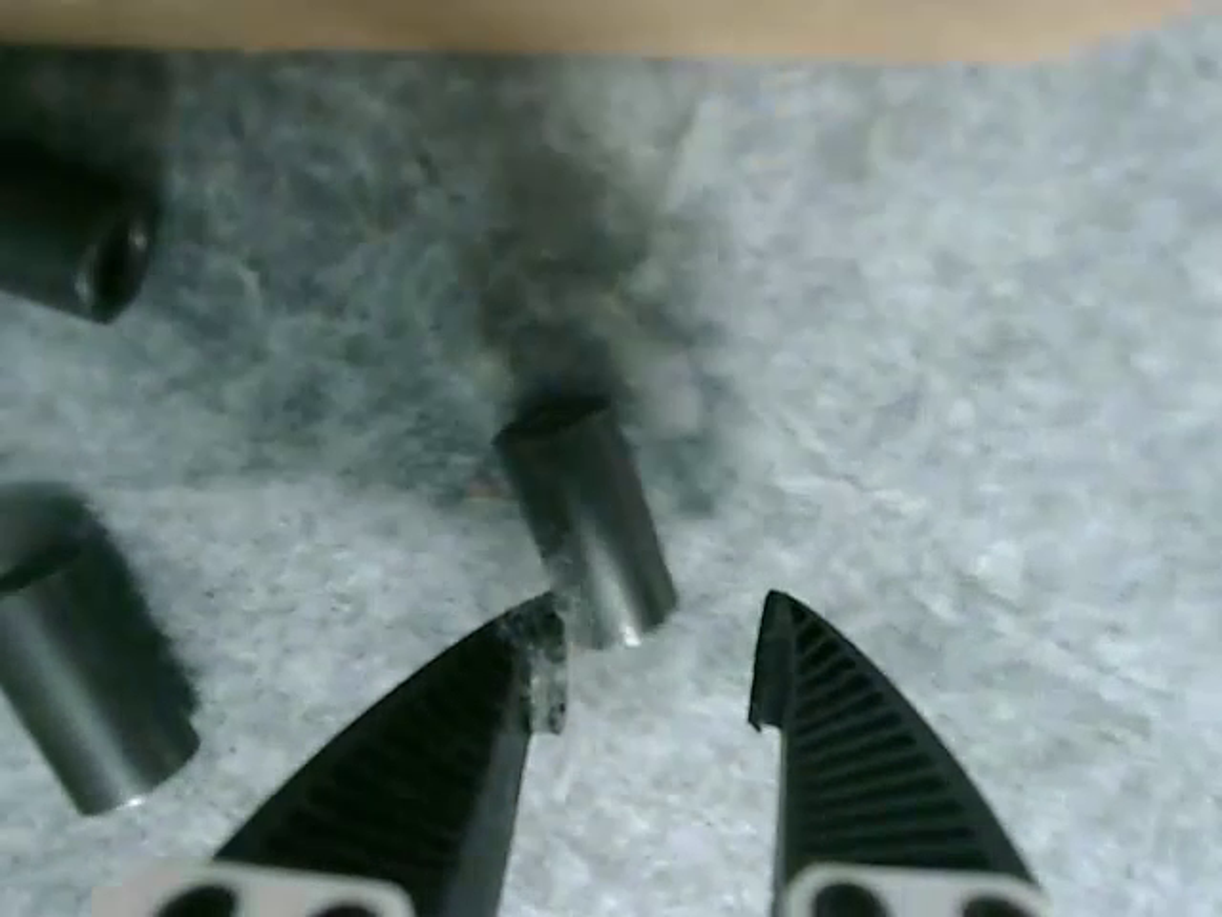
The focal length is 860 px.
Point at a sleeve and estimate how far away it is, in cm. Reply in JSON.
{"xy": [590, 518], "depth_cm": 12.2}
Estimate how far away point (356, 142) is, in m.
0.12
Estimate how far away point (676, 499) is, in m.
0.14
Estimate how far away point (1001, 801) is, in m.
0.16
